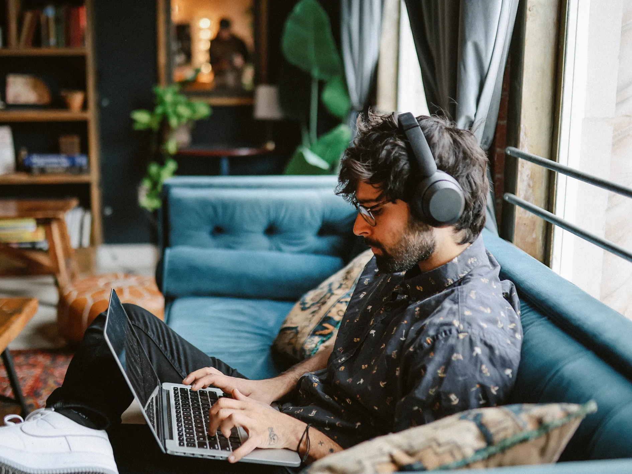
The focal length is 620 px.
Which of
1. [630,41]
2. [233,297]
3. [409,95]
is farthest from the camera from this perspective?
[409,95]

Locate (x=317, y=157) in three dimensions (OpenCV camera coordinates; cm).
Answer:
(1, -47, 363)

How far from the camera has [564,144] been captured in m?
1.72

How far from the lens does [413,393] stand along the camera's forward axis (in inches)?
38.6

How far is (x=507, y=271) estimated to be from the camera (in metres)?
1.39

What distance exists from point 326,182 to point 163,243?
74cm

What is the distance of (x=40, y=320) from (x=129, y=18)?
7.05 feet

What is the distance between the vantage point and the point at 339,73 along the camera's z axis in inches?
153

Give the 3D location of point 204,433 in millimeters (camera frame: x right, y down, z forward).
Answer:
(-215, 378, 1199)

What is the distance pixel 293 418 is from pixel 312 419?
0.23 feet

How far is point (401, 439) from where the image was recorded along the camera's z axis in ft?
2.62

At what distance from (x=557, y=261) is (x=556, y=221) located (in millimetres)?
374

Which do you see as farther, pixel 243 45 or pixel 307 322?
pixel 243 45

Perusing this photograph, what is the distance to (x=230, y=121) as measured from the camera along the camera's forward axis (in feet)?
14.8

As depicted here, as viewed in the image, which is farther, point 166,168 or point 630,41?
point 166,168

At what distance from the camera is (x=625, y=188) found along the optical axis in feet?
3.79

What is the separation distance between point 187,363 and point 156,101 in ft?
10.3

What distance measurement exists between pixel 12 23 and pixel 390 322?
372 centimetres

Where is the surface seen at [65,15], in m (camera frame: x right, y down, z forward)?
(-1.61, -1.42, 4.02)

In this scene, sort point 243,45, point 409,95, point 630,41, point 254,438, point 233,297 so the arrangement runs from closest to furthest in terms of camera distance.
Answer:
point 254,438
point 630,41
point 233,297
point 409,95
point 243,45

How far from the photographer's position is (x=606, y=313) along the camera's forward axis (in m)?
1.07

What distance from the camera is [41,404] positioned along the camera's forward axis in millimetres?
2287

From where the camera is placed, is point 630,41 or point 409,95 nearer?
point 630,41
